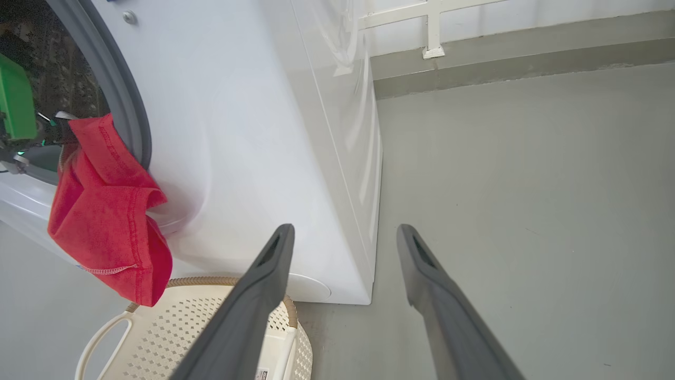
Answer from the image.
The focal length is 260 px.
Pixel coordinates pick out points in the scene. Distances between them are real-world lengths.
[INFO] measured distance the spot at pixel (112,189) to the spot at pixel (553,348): 57.1 cm
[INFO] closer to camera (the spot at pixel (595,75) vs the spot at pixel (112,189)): the spot at pixel (112,189)
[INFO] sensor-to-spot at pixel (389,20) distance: 85.2 cm
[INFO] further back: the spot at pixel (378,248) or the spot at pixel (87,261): the spot at pixel (378,248)
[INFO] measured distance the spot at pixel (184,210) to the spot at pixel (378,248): 34.3 cm
